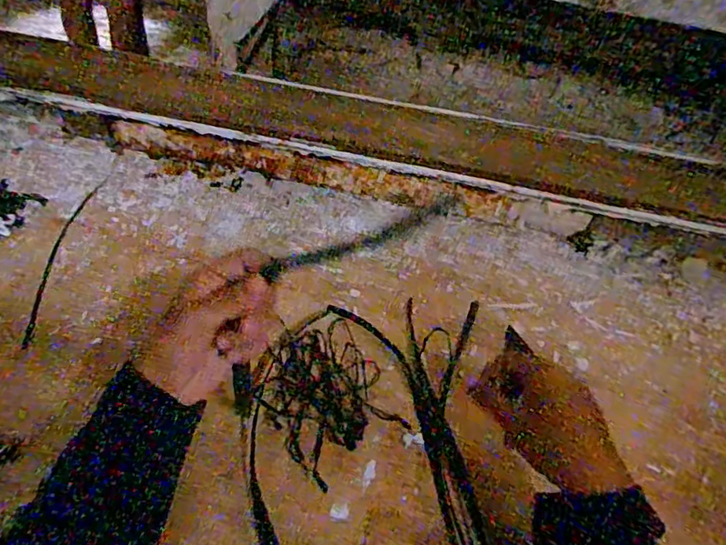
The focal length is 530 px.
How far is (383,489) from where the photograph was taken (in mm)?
419

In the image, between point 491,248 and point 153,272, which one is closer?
point 153,272

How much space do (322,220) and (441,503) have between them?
31.4cm

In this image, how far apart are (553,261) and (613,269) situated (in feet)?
0.214

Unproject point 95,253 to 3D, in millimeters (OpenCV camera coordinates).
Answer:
(-271, -19, 520)

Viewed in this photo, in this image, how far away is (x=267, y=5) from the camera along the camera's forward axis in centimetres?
139.4

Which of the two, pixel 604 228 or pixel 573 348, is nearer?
pixel 573 348

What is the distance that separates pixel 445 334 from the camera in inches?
20.24

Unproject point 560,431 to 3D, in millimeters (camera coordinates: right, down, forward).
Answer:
(160, 129, 445)

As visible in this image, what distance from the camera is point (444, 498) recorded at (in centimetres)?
41.8

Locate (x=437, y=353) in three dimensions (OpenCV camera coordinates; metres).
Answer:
(0.069, 0.075, 0.500)

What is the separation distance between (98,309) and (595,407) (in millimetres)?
451

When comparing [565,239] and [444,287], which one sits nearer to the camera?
[444,287]

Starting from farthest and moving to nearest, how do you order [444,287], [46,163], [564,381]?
[46,163] > [444,287] > [564,381]

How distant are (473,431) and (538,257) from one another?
229 millimetres

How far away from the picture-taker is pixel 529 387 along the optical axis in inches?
19.09

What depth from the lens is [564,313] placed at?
0.550 m

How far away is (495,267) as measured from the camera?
576mm

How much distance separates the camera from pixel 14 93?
613 millimetres

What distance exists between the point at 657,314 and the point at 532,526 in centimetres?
28.2

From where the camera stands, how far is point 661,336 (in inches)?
21.49

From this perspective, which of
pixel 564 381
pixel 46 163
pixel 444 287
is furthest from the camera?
pixel 46 163

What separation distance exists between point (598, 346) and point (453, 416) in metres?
0.171
